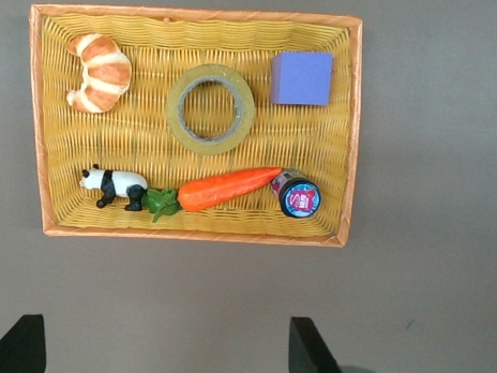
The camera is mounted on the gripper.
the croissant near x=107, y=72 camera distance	509 millimetres
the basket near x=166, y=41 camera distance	536 millimetres
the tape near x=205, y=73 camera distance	509 millimetres
